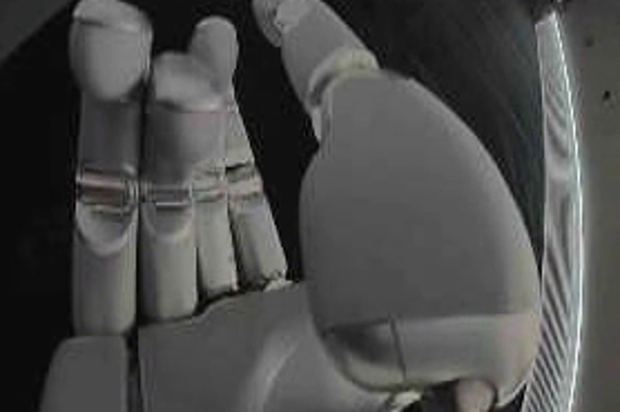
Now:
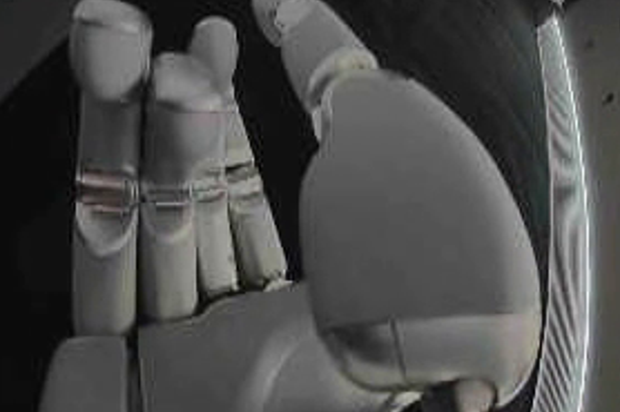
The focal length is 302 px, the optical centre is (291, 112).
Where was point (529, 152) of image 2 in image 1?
[527, 152]
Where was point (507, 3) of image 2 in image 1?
[506, 0]
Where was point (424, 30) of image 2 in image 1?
[423, 21]
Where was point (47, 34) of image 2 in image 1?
[43, 1]
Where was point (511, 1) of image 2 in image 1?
out of view
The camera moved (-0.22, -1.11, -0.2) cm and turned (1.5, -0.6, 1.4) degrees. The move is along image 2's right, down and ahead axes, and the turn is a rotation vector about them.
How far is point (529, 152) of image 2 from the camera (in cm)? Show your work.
Match in image 1: (527, 152)
Lens distortion: too large to triangulate
Estimated depth ≈ 148.2 cm
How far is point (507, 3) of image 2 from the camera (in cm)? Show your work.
Match in image 1: (506, 0)
Lens distortion: too large to triangulate
Estimated depth ≈ 189.1 cm
